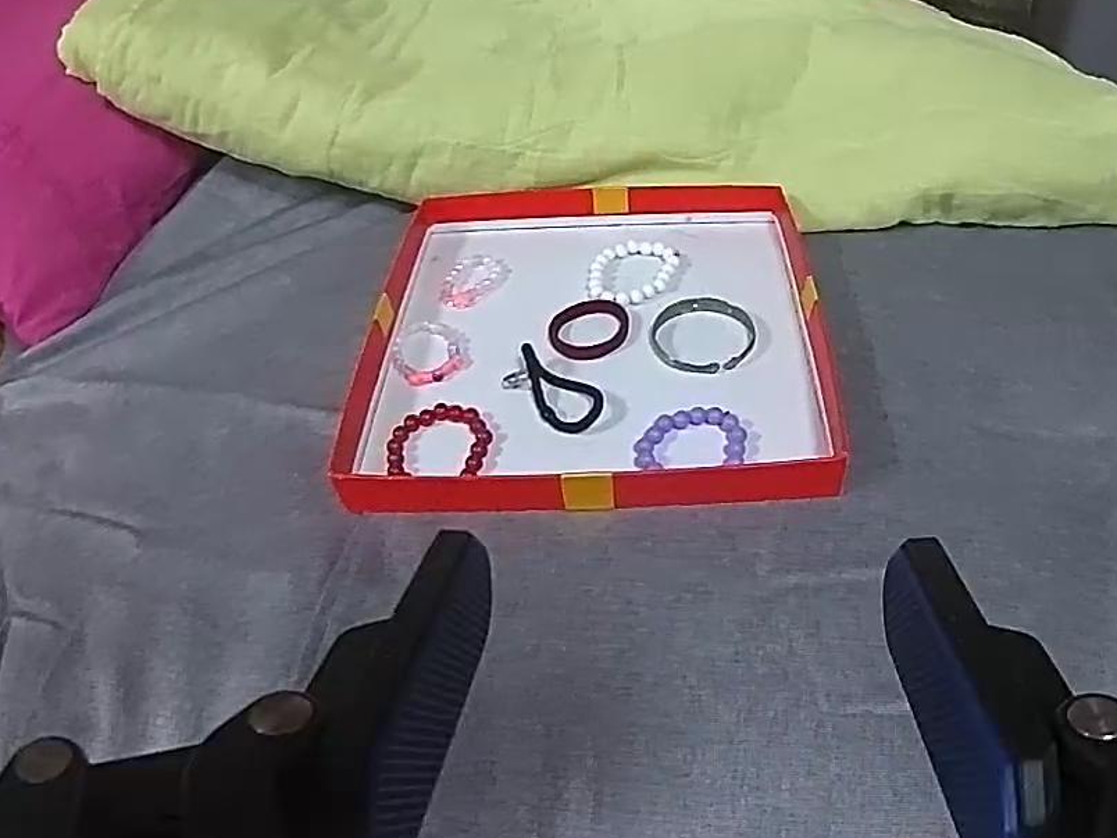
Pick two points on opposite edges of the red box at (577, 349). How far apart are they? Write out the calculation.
True size ≈ 28.4 cm
Opposite edges: (357, 361), (826, 336)
Size in pixels = √((826 - 357)² + (361 - 336)²) = 470 px
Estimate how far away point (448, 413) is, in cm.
47.0
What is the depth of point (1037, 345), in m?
0.525
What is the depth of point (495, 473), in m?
0.408
